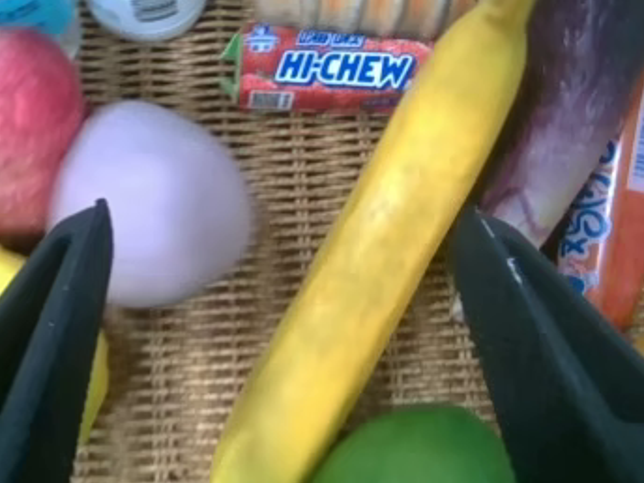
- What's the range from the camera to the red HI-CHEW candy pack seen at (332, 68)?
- 0.232 m
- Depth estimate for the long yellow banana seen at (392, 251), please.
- 0.203 m
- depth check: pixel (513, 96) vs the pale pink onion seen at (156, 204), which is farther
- Pixel (513, 96)
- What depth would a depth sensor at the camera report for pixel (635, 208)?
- 0.229 m
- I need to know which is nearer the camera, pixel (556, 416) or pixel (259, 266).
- Pixel (556, 416)
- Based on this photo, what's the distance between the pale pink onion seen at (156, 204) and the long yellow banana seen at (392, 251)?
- 0.078 m
